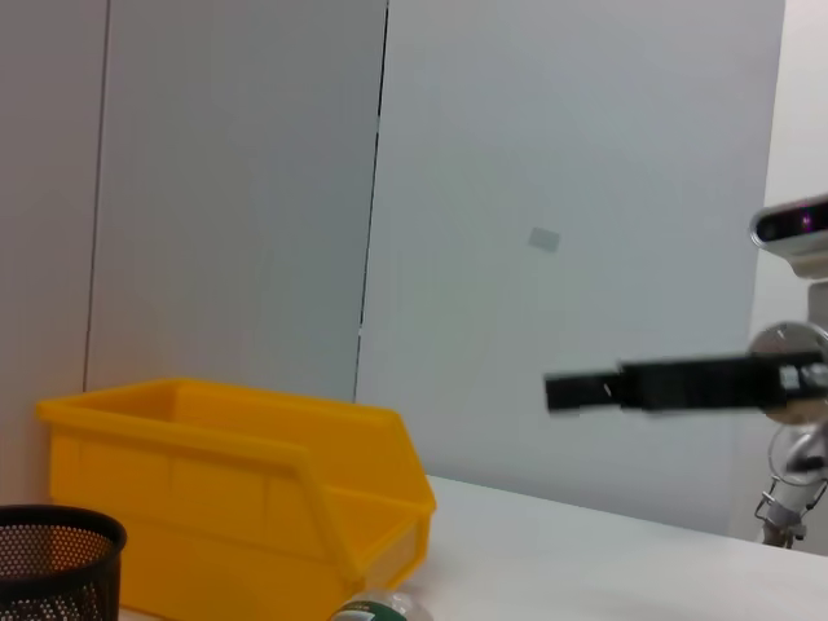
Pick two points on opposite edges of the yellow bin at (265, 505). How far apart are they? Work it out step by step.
Actual size: about 24.1 cm
Edge pixels: (53, 500), (434, 500)
Size in pixels = 434 - 53 = 381 px
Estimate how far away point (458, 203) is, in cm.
85.1
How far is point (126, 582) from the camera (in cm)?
47.6
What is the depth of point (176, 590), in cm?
46.3
